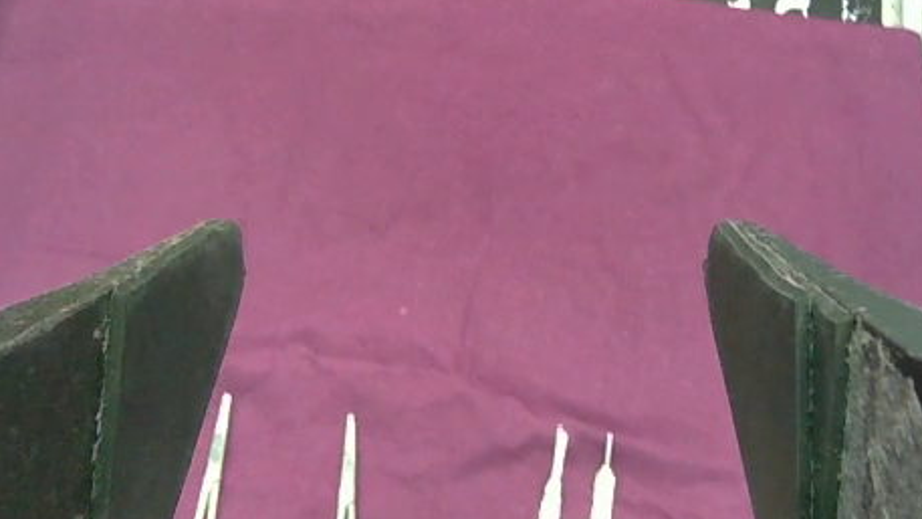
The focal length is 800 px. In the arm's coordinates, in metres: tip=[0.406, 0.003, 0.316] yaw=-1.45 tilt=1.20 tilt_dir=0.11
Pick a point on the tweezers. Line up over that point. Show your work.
Tweezers: pixel (346, 501)
Going straight down, the gripper lands at: (467, 346)
Gap right in the picture ~ -0.061 m
Gap up in the picture ~ -0.078 m
Picture right, in the arm's axes = (cos(yaw), sin(yaw)) = (cos(-1.45), sin(-1.45)) = (0.121, -0.993)
Picture up, in the arm's axes = (-sin(yaw), cos(yaw)) = (0.993, 0.121)
Move = gap right * picture right + gap up * picture up = -0.061 * (0.121, -0.993) + (-0.078) * (0.993, 0.121) = (-0.085, 0.051) m
Target = tip + move = (0.406, 0.003) + (-0.085, 0.051) = (0.321, 0.054) m
Distance to move = sqrt((-0.085)**2 + 0.051**2) = 0.099 m
Lined up to begin with (within 0.02 m)? 0.099 >= 0.02, so no
